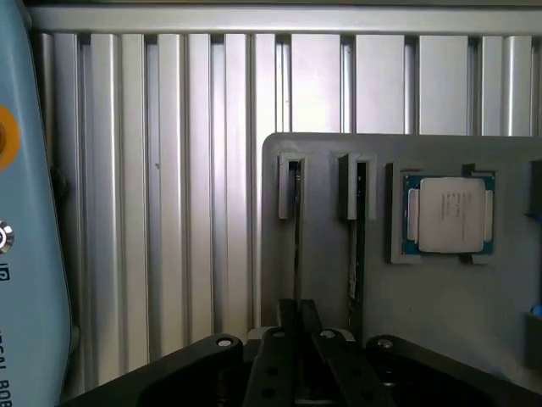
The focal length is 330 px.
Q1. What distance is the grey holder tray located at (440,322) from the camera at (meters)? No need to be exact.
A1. That's 0.20 meters.

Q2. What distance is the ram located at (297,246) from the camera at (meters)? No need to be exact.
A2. That's 0.20 meters.

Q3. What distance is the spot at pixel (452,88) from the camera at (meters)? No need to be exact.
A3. That's 0.20 meters.

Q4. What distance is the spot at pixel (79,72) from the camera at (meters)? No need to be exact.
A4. That's 0.20 meters.

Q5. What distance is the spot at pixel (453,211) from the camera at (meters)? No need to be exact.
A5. That's 0.18 meters.

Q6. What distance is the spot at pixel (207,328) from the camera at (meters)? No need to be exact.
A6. That's 0.21 meters.

